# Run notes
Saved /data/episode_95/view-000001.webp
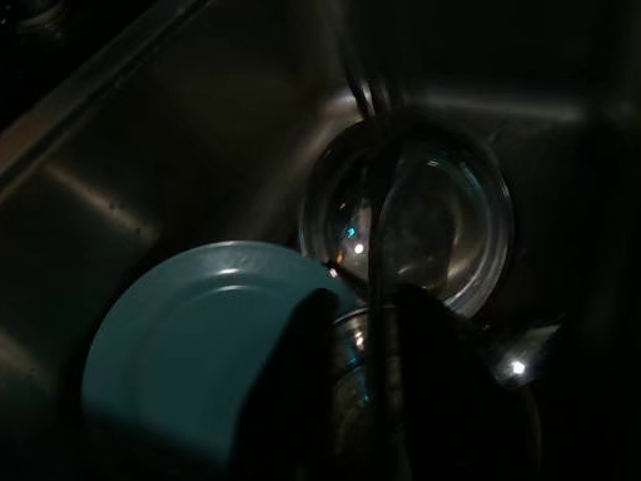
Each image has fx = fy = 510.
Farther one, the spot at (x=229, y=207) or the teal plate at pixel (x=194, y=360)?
The spot at (x=229, y=207).
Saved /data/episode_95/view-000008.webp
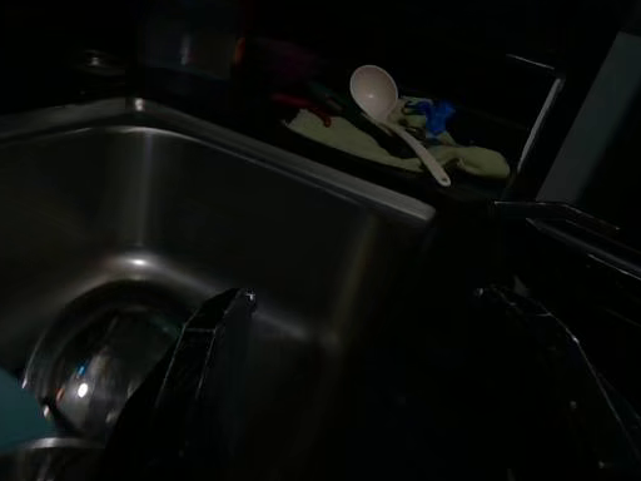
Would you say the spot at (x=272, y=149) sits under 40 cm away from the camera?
No.
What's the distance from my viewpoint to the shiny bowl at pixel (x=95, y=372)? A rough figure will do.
About 44 cm.
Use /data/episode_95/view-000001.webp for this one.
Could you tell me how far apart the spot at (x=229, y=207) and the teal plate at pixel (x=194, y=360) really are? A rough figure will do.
About 14 cm.
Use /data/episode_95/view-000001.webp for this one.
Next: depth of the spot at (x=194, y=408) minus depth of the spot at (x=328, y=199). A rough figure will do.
About -8 cm.
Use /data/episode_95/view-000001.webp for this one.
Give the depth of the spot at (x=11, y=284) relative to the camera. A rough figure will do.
About 31 cm.
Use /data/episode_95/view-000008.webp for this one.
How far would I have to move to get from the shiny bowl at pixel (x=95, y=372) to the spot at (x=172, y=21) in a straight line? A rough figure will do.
About 46 cm.
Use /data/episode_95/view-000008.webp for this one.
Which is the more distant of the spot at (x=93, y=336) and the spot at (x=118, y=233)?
The spot at (x=118, y=233).
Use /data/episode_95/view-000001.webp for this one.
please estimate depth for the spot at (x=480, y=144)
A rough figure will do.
About 34 cm.
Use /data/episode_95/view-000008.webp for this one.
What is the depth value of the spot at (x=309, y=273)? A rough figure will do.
About 57 cm.
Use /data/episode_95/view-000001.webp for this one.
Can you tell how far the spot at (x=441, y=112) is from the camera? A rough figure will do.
About 52 cm.
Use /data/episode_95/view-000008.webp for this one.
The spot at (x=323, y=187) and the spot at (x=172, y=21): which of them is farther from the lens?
The spot at (x=172, y=21).
